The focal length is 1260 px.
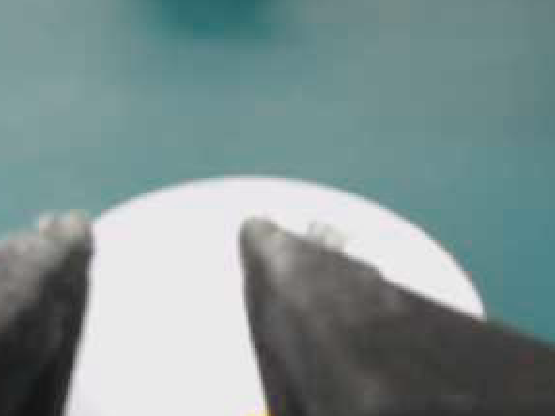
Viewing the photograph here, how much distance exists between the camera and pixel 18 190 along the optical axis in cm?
56.4

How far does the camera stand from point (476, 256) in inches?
21.55

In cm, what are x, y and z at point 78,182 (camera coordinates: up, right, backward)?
(1.1, -9.1, -57.0)

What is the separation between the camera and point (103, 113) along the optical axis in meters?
0.615

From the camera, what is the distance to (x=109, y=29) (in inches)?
26.57

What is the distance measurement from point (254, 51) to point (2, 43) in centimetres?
13.4

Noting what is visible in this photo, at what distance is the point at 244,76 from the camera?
2.122 feet

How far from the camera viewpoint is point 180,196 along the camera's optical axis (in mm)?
460

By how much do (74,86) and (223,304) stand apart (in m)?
0.200

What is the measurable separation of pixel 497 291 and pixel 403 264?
3.68 inches

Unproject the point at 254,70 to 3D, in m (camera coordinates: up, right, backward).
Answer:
(0.071, -0.012, -0.652)

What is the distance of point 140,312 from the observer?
1.503 ft

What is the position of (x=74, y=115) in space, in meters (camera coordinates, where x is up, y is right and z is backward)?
(0.046, -0.100, -0.613)

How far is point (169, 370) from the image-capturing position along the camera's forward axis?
45.7 centimetres

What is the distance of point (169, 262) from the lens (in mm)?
466

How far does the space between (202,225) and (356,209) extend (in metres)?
0.059

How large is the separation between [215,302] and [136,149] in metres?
0.139

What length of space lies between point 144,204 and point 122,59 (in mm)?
218
